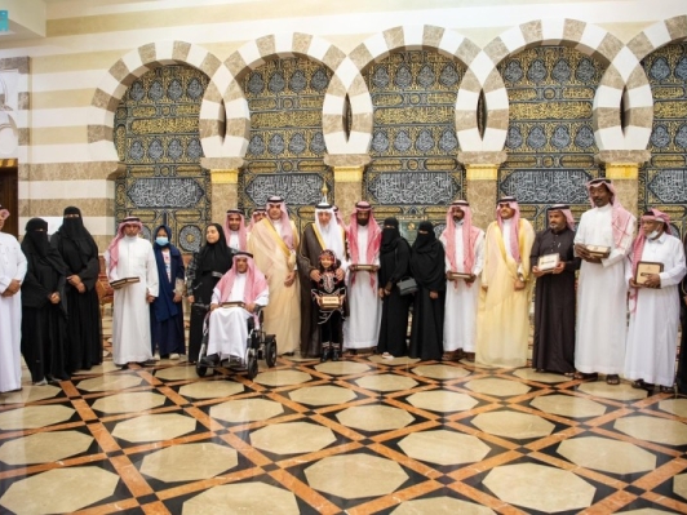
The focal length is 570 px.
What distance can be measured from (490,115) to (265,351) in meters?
4.09

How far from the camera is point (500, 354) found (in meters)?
5.14

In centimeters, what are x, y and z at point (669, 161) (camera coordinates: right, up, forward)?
(397, 116, 692)

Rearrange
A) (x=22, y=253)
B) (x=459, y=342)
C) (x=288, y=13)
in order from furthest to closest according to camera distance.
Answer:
(x=288, y=13) → (x=459, y=342) → (x=22, y=253)

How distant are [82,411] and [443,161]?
5.17 meters

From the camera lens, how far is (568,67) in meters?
7.11

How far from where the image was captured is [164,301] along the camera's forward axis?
5.36 m

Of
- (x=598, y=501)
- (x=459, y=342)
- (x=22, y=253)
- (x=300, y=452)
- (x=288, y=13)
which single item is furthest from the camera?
(x=288, y=13)

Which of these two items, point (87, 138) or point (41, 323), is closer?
point (41, 323)

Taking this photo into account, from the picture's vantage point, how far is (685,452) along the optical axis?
3092 millimetres

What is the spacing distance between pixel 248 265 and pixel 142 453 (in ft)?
7.09

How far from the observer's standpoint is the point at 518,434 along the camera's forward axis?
133 inches

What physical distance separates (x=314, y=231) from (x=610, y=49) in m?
4.23

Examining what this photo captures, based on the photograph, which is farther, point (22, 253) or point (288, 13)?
point (288, 13)

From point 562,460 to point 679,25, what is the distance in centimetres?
591

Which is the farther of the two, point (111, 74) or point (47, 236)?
point (111, 74)

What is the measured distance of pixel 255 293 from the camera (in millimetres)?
4954

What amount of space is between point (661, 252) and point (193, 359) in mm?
3987

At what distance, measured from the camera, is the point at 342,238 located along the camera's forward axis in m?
5.70

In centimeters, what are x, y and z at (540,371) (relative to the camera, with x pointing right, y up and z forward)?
(169, -97, 489)

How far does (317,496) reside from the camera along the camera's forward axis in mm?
2572

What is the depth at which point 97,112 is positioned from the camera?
8.04 m

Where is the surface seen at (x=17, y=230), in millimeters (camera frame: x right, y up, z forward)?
(-5063, 421, 8949)
